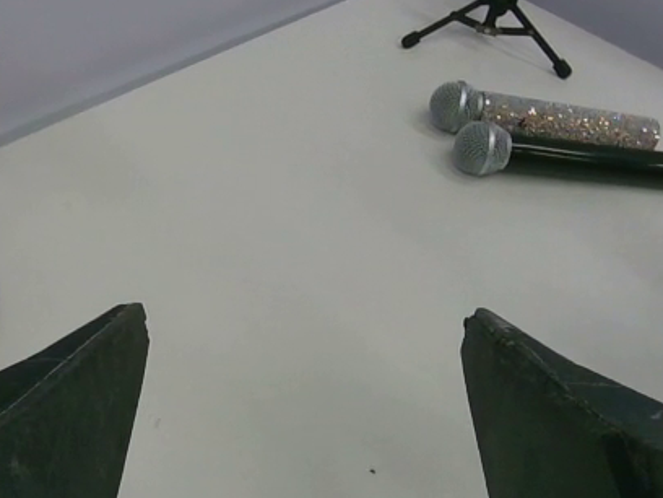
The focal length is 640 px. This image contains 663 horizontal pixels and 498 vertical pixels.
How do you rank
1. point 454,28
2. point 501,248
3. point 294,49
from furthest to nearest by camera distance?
point 454,28 > point 294,49 > point 501,248

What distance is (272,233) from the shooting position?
54.1cm

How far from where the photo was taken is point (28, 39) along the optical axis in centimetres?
56.6

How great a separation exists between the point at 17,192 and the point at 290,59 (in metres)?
0.33

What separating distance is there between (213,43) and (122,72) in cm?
12.2

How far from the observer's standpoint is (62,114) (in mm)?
629

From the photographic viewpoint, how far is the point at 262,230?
1.775 ft

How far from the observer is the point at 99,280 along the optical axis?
1.593 ft

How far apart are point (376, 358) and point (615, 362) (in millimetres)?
187

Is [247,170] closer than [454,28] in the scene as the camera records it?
Yes

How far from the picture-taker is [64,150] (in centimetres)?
57.4

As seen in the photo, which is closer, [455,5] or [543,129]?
[543,129]

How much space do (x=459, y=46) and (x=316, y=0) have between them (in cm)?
19.8

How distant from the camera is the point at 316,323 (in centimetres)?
48.7

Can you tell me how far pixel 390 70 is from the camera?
725 mm

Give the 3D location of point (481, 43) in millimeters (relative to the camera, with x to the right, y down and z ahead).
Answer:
(185, -254, 790)

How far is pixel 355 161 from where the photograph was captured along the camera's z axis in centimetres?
61.4

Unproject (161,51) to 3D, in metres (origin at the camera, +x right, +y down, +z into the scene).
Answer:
(-0.188, -0.219, 0.691)

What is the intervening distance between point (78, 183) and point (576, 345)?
43.8 centimetres

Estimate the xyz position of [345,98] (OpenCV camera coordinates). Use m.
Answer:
(0.014, -0.160, 0.679)

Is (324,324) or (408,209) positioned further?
(408,209)

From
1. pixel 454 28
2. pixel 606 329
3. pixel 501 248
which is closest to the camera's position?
pixel 606 329

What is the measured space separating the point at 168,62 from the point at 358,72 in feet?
0.70
